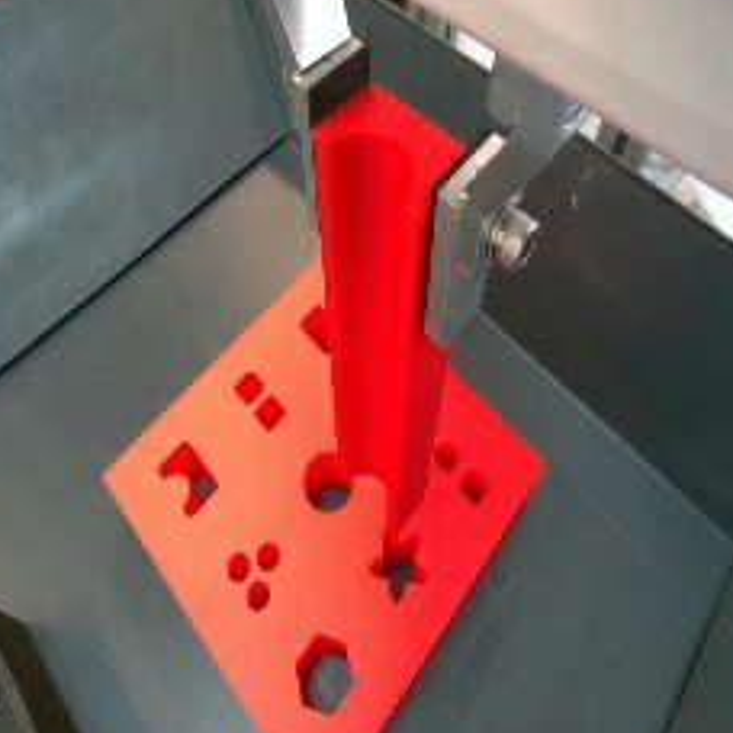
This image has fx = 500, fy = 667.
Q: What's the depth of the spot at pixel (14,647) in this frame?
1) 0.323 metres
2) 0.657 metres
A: 1
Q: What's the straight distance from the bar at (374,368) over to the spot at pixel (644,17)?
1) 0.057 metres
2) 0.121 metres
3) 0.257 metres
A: 2
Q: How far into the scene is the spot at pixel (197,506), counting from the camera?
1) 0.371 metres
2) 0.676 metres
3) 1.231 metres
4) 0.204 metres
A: 1
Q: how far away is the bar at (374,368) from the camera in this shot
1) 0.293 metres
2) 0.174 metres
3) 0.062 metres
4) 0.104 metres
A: 2
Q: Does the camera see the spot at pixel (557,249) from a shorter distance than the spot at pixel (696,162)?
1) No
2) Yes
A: 1
